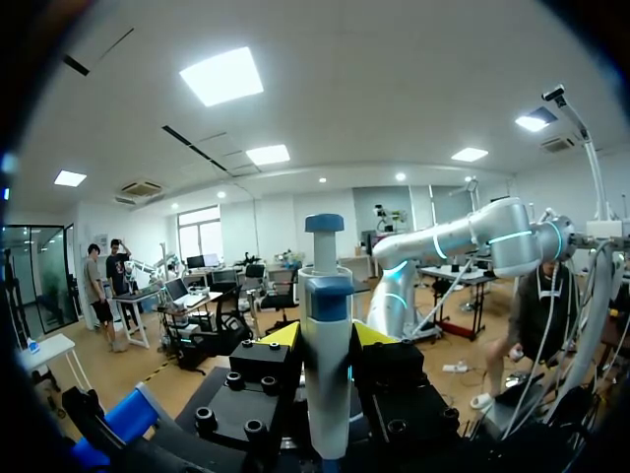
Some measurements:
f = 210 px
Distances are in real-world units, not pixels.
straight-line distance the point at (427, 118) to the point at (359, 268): 3.66 metres
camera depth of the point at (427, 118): 2.10 metres
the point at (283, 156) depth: 3.08 metres
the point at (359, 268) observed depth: 4.99 metres
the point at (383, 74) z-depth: 1.36 metres
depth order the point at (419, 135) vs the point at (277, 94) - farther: The point at (419, 135)
